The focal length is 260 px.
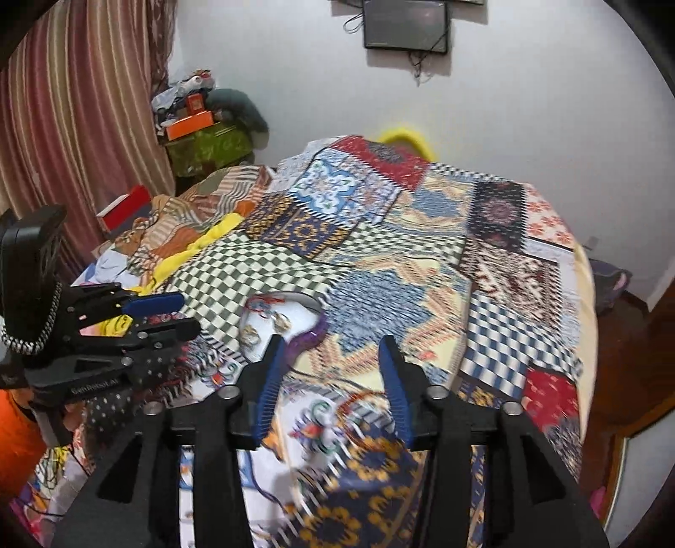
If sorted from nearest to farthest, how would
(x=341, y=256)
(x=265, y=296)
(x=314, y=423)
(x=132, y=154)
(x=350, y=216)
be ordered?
(x=314, y=423)
(x=265, y=296)
(x=341, y=256)
(x=350, y=216)
(x=132, y=154)

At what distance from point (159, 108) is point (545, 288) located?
2089 mm

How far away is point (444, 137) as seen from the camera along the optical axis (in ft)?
3.491

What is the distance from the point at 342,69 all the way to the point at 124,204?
1267 mm

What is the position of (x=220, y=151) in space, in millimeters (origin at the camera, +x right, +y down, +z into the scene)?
(-670, -782, 1374)

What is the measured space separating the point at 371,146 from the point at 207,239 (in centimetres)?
49.6

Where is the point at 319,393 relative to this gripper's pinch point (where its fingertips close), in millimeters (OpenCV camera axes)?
(-10, 65, 86)

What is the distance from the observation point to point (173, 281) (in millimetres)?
379

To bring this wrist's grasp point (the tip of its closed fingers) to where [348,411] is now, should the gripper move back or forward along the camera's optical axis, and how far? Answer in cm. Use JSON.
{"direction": "forward", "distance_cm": 7.0}

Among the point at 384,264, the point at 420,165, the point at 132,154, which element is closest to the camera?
the point at 384,264

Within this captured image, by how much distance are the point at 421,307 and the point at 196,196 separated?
41.46 inches

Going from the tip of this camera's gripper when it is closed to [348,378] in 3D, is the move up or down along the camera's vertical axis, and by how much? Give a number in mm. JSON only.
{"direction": "down", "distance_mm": 55}

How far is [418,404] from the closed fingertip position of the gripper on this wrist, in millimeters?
62

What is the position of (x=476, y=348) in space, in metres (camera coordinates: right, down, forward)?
(0.155, 0.073, 0.237)

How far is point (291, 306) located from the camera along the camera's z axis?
305 mm

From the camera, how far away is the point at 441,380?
215mm

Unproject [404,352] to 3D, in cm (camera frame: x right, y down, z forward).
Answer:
(7.4, 7.2, 23.9)

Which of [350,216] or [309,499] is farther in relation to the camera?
[350,216]

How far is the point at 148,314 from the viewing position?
180 mm

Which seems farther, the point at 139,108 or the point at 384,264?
the point at 139,108

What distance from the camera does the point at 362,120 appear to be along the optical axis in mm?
1203

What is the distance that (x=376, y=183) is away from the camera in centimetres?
57.0

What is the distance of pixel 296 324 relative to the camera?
0.280m

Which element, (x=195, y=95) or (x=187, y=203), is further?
(x=195, y=95)

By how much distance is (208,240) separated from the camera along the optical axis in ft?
1.748

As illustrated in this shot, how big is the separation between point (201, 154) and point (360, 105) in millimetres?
945

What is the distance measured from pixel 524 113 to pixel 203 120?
5.445 ft
